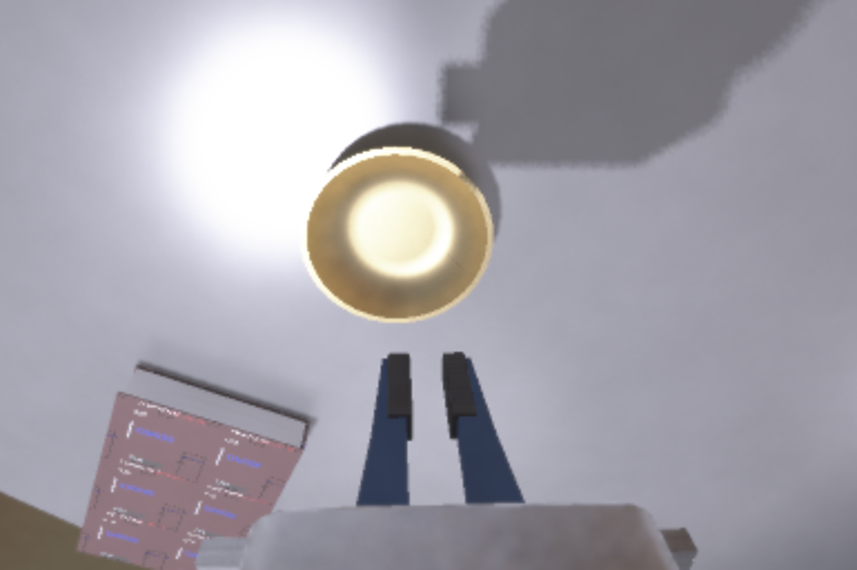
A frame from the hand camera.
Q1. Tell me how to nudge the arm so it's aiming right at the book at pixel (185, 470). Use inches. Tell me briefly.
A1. About 5.9in left and 6.8in down.

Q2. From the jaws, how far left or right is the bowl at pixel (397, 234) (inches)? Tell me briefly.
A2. 0.3in left.

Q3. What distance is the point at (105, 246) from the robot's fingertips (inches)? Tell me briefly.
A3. Looks like 8.6in.

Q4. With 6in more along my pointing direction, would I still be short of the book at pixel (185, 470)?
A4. No.

